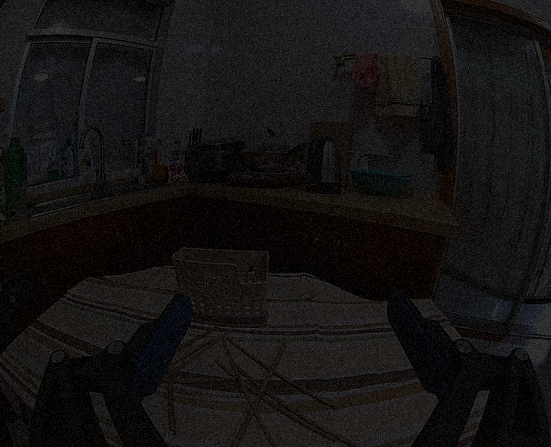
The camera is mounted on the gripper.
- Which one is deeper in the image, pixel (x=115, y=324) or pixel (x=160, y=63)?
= pixel (x=160, y=63)
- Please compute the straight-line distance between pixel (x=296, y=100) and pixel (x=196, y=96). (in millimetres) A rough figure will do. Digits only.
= 854
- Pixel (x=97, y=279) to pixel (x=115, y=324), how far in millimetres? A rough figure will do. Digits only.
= 256
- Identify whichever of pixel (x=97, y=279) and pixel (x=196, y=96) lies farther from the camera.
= pixel (x=196, y=96)
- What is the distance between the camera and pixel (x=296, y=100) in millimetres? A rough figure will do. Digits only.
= 1320
